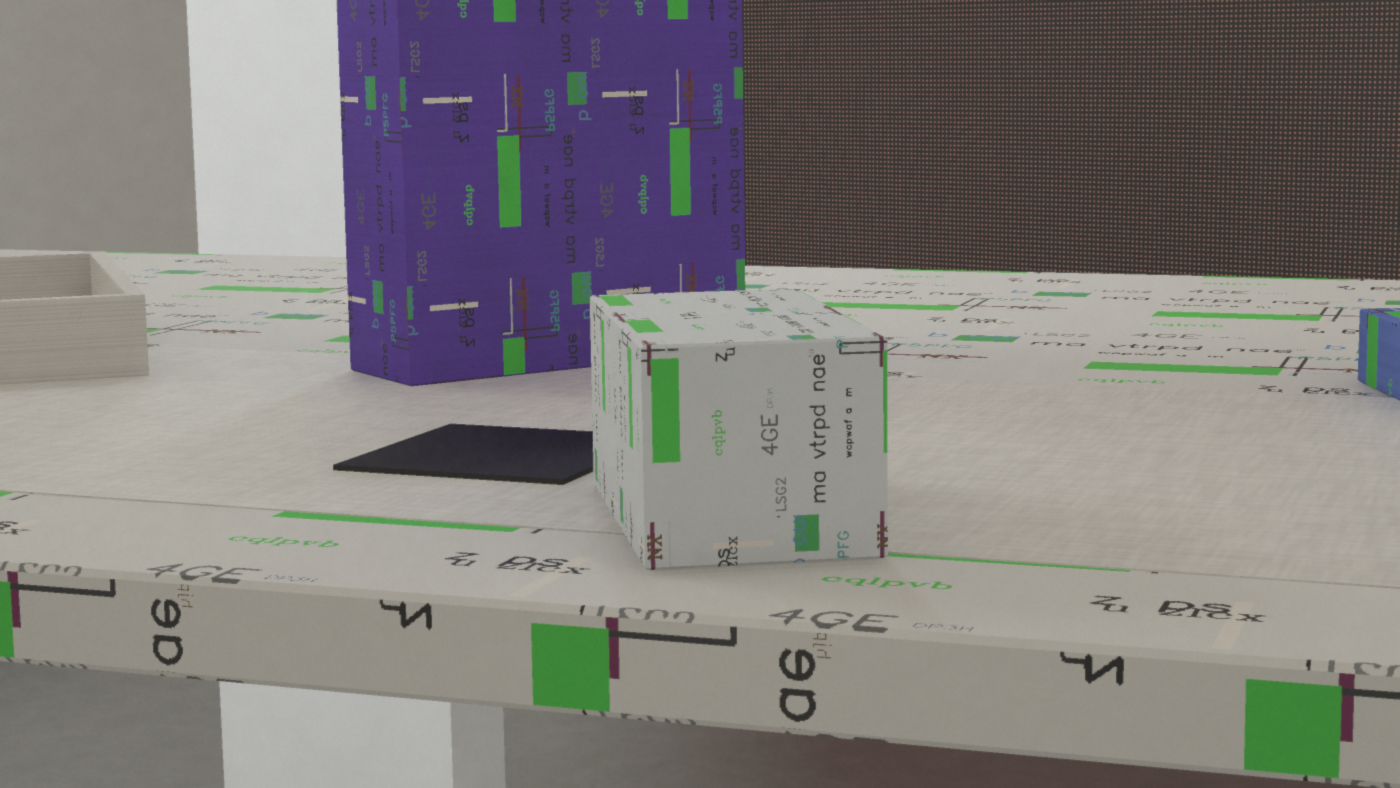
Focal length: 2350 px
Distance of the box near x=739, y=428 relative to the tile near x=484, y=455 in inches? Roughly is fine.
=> Approx. 7 in.
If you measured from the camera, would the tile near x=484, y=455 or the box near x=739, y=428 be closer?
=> The box.
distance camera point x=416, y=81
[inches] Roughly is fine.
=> Approx. 38 in.
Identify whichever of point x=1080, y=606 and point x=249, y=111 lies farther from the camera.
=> Point x=249, y=111.
